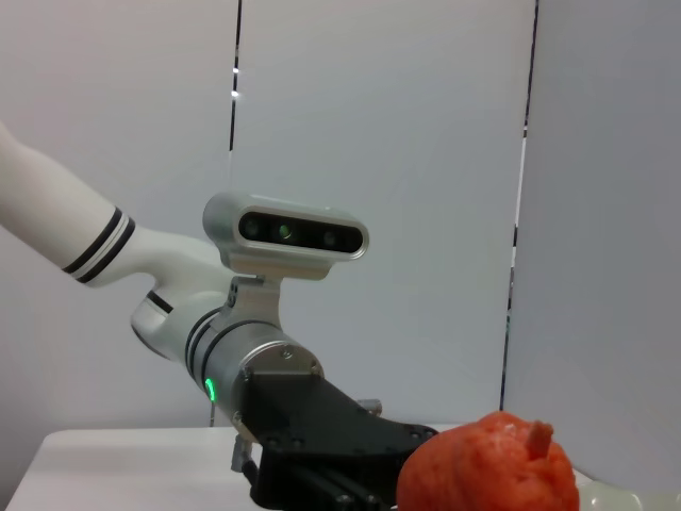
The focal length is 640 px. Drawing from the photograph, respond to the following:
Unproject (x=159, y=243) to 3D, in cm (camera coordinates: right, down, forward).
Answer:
(-14.2, -1.0, 48.8)

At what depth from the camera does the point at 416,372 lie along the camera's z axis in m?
0.902

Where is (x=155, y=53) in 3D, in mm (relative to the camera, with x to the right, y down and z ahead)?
(-234, -248, 793)

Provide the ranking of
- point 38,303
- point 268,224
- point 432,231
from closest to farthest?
1. point 268,224
2. point 38,303
3. point 432,231

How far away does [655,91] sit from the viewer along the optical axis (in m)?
0.676

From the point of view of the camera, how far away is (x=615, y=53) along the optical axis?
739 mm

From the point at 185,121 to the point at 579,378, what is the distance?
0.571m

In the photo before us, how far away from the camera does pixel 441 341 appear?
0.905m

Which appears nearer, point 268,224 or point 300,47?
point 268,224

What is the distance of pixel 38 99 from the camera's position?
2.522ft

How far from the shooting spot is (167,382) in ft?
2.725

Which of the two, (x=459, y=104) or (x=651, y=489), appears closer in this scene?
(x=651, y=489)

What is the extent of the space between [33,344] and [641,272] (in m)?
0.697

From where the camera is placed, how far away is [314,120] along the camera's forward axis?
842 mm

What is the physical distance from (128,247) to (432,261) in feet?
1.640

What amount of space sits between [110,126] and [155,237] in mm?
361

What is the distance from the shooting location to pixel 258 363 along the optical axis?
36.0cm

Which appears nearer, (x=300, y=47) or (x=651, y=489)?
(x=651, y=489)

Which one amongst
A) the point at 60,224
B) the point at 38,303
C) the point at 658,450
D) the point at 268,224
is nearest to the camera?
the point at 268,224

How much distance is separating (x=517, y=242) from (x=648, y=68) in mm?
295

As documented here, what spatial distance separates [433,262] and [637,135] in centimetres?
30.6

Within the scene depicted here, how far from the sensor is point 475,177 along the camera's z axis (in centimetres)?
89.3

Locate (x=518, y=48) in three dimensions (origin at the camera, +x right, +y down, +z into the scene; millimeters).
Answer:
(234, -286, 890)
